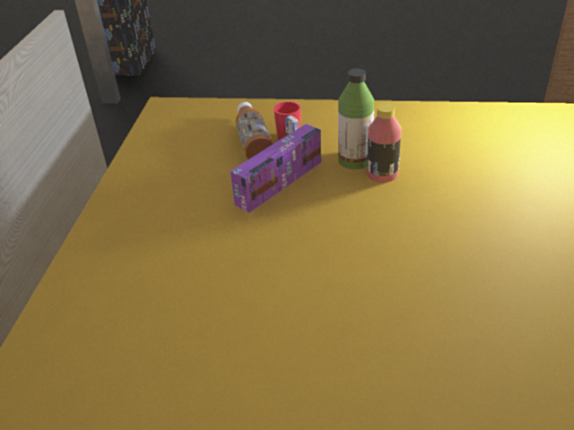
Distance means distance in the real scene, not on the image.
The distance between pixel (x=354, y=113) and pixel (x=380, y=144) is 7 centimeters.
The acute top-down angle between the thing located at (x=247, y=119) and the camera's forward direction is 11°.
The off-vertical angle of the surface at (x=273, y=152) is 89°.
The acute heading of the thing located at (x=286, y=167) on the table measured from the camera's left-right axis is 48°.
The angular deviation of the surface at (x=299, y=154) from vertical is 0°.
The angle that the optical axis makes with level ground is 39°.
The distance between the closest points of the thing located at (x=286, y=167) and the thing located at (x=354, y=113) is 3 centimeters.
